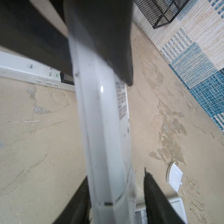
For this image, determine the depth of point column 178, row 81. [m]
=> 0.470
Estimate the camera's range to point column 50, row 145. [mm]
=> 205
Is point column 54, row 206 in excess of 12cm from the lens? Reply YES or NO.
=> YES
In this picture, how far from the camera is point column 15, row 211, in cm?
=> 16.3
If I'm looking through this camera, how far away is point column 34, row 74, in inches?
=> 8.3
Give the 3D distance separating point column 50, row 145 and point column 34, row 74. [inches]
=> 4.3
